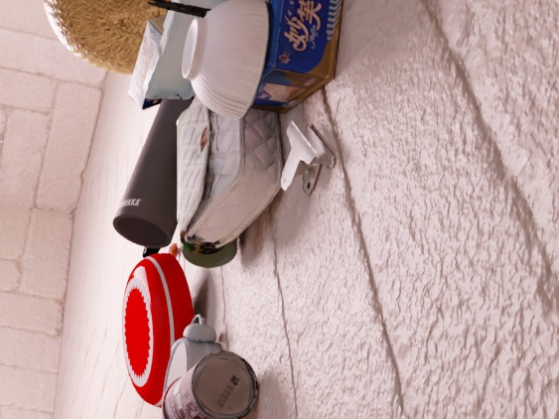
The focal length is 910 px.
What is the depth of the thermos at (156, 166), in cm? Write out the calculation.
Edges: (192, 99), (135, 243)
True size across the line of sight: about 21.3 cm
Size in the image = sqrt((192 - 135)^2 + (243 - 99)^2) = 155 px
Distance from the camera = focal length * true size / size in the image = 910 * 21.3 / 155 = 125.1 cm
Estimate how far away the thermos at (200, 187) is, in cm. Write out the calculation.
Edges: (184, 113), (220, 266)
True size across the line of sight: about 19.5 cm
Size in the image = sqrt((220 - 184)^2 + (266 - 113)^2) = 157 px
Distance from the camera = focal length * true size / size in the image = 910 * 19.5 / 157 = 113.0 cm
